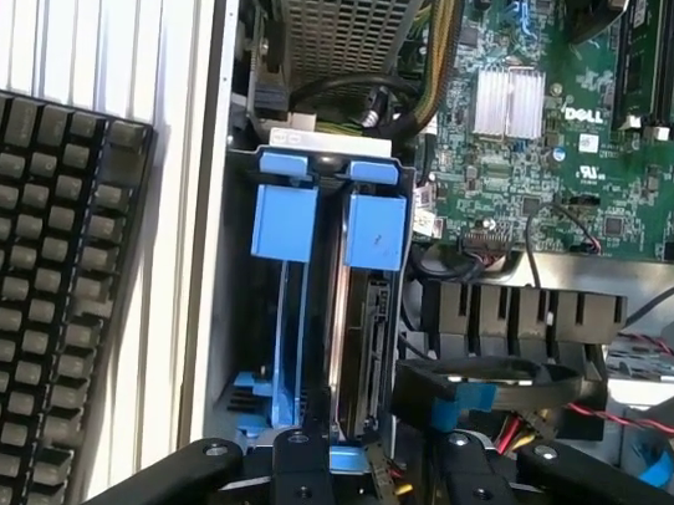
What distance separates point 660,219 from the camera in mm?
332

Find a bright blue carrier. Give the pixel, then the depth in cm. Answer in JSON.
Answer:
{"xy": [376, 231], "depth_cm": 18.1}

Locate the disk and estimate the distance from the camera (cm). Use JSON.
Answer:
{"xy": [366, 322], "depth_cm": 18.8}

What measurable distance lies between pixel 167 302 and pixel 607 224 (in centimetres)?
30.2

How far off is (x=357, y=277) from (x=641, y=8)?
0.279m

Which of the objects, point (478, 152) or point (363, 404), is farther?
point (478, 152)

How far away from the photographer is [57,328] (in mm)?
300

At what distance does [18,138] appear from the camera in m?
0.291

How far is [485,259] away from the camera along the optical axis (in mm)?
319

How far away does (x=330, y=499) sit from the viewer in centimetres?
8.2

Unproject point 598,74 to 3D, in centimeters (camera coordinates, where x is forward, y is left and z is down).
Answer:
(32.7, -17.5, -12.0)

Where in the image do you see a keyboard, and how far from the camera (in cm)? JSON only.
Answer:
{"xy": [21, 322], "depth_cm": 29.3}

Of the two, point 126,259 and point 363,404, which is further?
point 126,259

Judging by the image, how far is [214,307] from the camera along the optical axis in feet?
0.540

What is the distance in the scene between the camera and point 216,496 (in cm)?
9.1

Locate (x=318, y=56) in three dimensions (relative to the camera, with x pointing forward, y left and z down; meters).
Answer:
(0.234, 0.009, -0.094)

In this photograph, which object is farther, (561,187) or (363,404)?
(561,187)

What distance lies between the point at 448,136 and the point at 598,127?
0.339 feet

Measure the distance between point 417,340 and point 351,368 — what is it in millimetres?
65

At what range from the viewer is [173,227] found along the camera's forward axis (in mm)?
331
